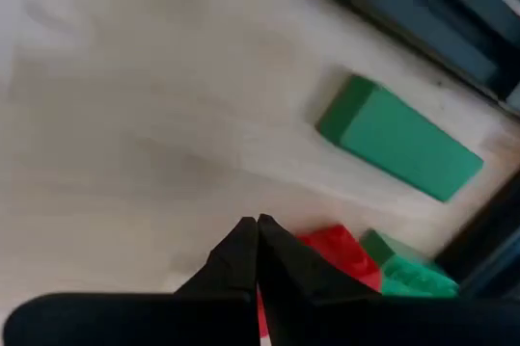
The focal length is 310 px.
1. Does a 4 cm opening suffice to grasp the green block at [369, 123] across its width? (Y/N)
Y
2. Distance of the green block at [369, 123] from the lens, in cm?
10.7 cm
